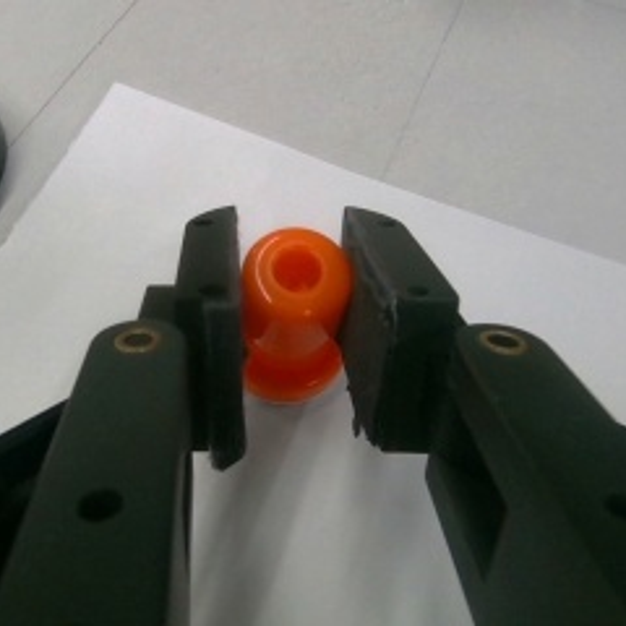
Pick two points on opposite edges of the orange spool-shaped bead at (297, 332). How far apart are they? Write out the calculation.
Actual span ≈ 3.2 cm
Endpoints: (297, 230), (297, 400)
Span in the image = 400 − 230 = 170 px
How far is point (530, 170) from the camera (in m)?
0.141
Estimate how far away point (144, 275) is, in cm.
12.6
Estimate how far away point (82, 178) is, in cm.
13.9
